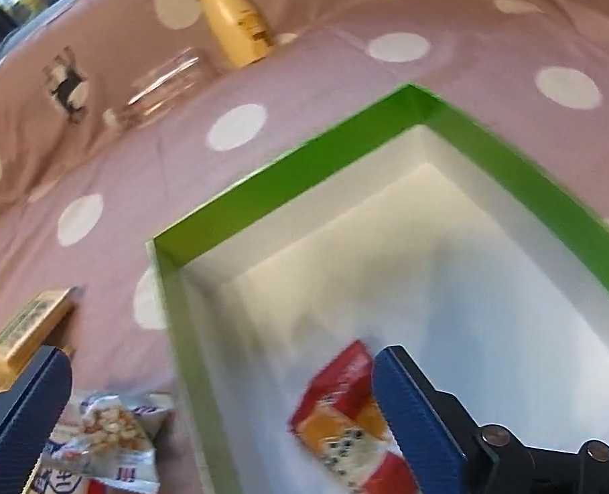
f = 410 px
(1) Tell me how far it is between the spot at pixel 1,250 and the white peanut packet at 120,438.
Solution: 15.4 inches
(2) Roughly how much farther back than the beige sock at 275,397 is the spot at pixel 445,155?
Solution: No beige sock in view
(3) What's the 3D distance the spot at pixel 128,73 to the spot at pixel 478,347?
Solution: 21.0 inches
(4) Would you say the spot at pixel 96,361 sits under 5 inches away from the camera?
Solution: No
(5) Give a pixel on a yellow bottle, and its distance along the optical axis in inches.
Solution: 234,20, 18.2 inches
